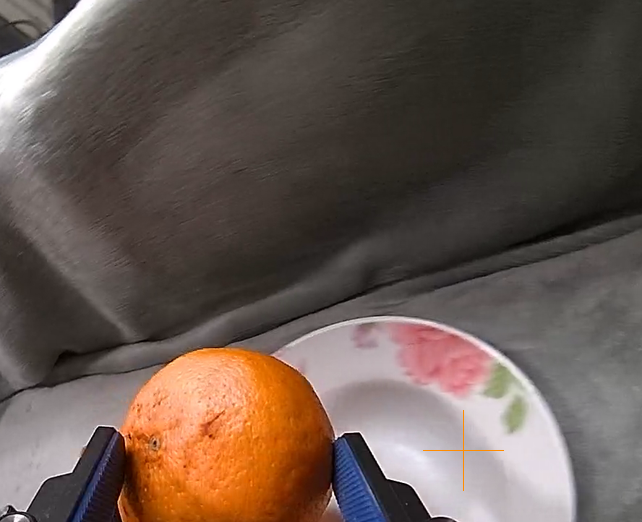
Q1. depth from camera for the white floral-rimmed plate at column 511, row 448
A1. 143 mm

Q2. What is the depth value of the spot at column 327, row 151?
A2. 165 mm

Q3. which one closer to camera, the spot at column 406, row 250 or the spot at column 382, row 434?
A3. the spot at column 382, row 434

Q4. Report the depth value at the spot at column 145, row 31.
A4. 124 mm

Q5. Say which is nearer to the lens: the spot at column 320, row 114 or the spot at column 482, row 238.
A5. the spot at column 320, row 114

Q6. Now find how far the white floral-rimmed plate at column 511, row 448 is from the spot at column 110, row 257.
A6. 196 mm

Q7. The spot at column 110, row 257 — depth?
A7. 200 mm

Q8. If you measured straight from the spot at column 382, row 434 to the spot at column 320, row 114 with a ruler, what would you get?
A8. 131 mm

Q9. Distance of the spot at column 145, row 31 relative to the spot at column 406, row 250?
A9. 150 mm

